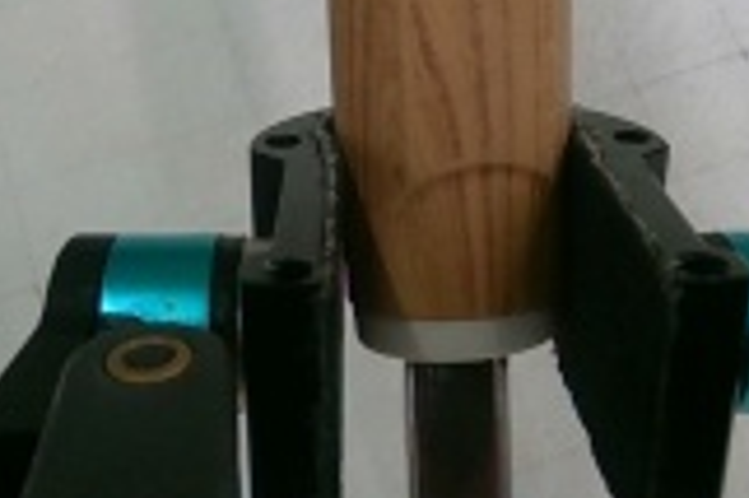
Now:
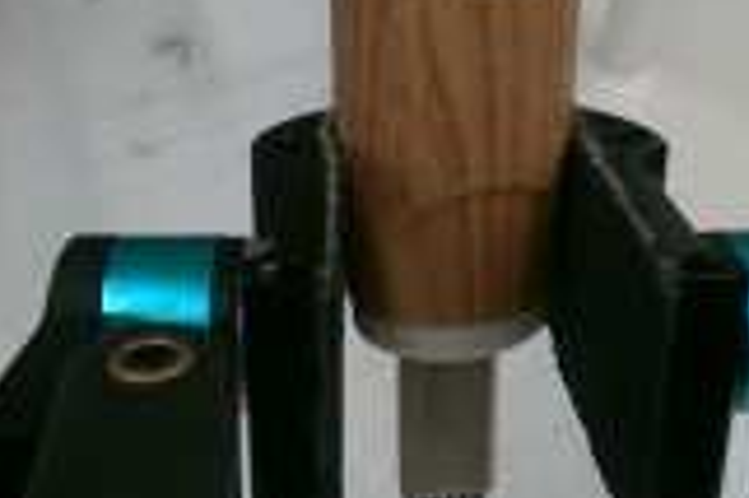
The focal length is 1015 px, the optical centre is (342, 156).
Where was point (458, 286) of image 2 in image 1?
moved
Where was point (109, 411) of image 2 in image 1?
on the gripper
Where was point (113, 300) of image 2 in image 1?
on the gripper
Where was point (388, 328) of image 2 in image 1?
on the gripper
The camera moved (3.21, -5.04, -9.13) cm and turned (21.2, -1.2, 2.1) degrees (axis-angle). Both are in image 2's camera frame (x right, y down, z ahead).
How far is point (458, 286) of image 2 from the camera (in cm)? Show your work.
In image 1: it moved, so can't triangulate
Estimated depth ~ 9.5 cm
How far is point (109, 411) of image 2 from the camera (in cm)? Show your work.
In image 1: it moves with the camera, so can't triangulate
Estimated depth ~ 6.3 cm
